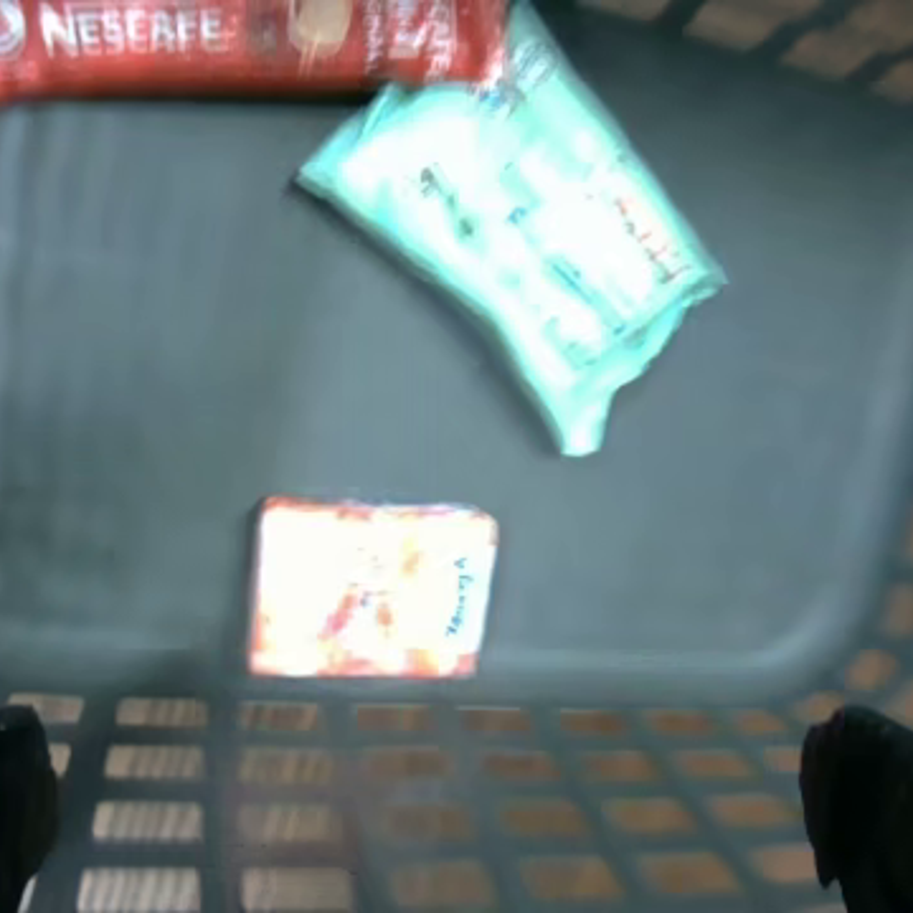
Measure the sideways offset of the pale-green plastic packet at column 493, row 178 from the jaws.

Best guess: 1.5 cm to the right.

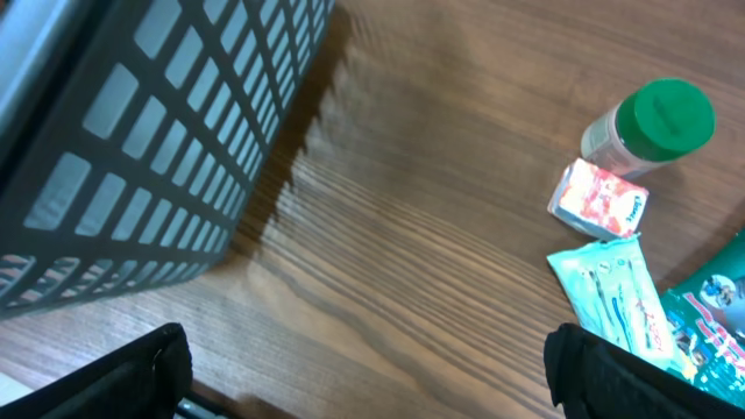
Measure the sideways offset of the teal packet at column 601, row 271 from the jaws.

Best guess: 20.0 cm to the right.

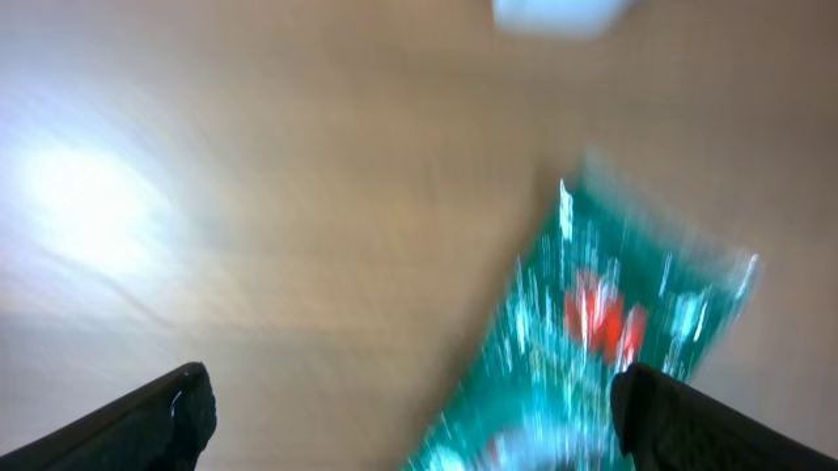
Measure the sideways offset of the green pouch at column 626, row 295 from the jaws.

Best guess: 12.4 cm to the right.

